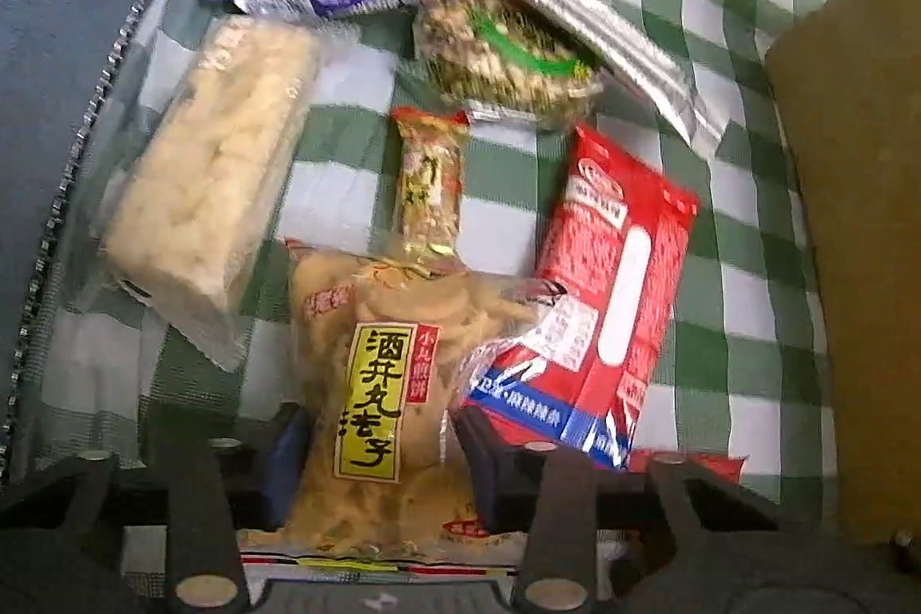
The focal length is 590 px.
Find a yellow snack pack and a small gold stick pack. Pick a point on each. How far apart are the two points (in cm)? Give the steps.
Yellow snack pack: at (374, 404), depth ≈ 12.6 cm
Small gold stick pack: at (430, 181), depth ≈ 19.6 cm
Gap in the image plane ≈ 6.2 cm
Depth gap = 19.6 − 12.6 = 7.0 cm
Total distance = √(gap in the image plane² + depth gap²) = √(6.2² + 7.0²) = 9.4 cm
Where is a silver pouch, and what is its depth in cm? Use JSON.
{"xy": [578, 13], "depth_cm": 21.2}
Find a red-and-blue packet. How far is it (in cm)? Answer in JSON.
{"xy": [602, 285], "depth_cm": 19.8}
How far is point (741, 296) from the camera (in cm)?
22.6
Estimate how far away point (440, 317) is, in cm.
13.5
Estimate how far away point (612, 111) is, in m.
0.246
